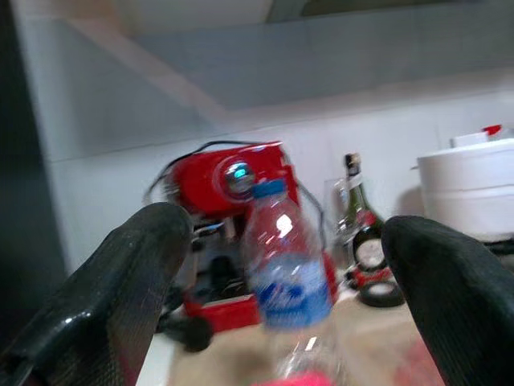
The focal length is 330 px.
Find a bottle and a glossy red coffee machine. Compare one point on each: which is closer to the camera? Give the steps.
Bottle: pixel (281, 245), depth ≈ 26.3 cm
Glossy red coffee machine: pixel (211, 182), depth ≈ 50.0 cm
Depths: 26.3 < 50.0
Answer: bottle
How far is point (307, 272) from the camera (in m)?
0.27
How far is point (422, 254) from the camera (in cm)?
7.8
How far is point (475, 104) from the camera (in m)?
0.85
